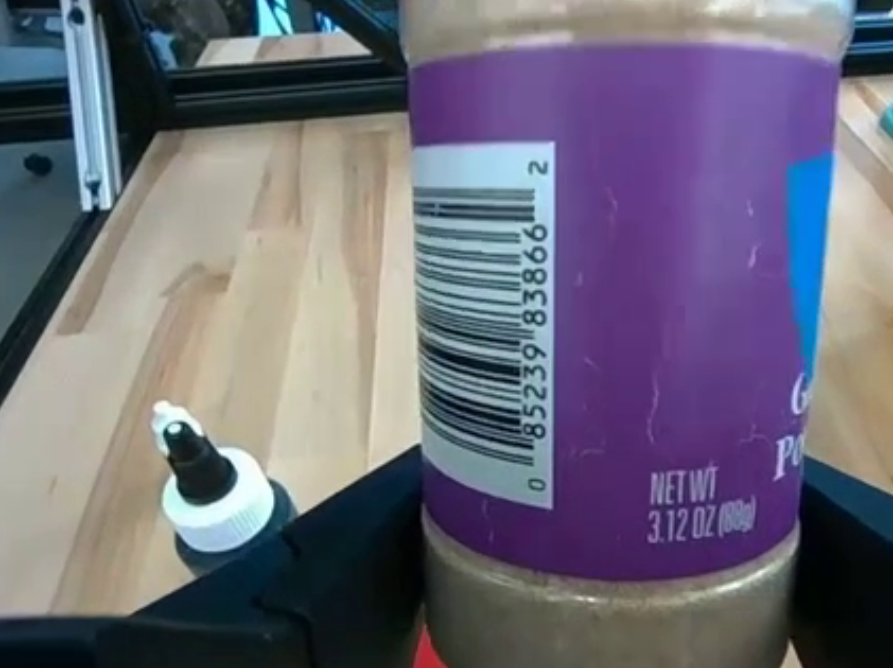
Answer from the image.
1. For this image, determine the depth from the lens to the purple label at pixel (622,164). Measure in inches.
about 2.3in
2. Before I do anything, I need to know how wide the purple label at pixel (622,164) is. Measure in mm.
about 41mm
